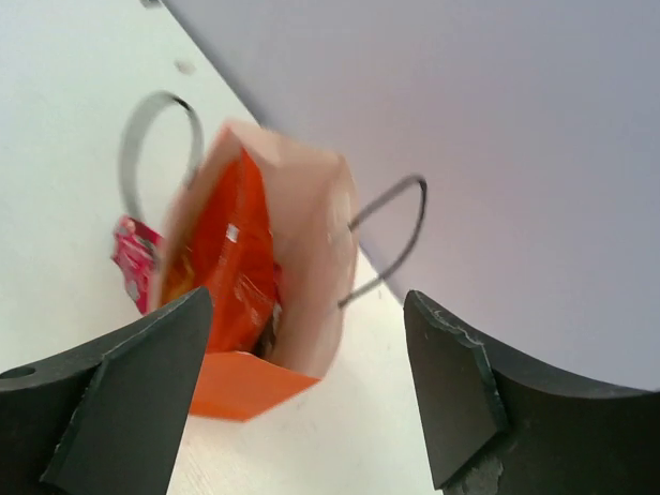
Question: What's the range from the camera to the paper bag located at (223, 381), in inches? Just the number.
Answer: 12.5

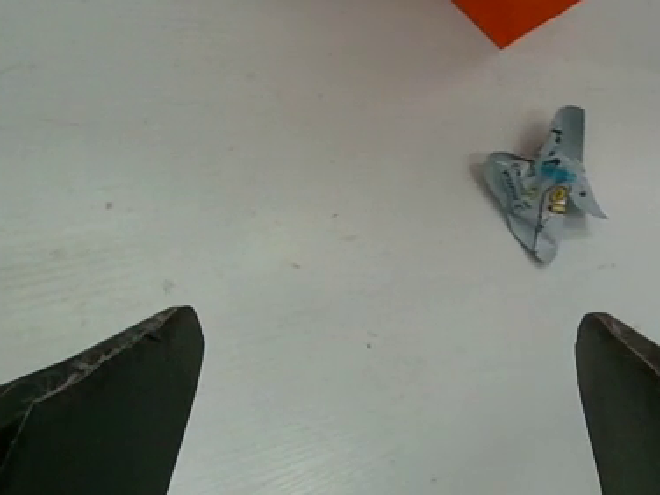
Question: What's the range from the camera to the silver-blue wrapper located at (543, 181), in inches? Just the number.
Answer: 17.3

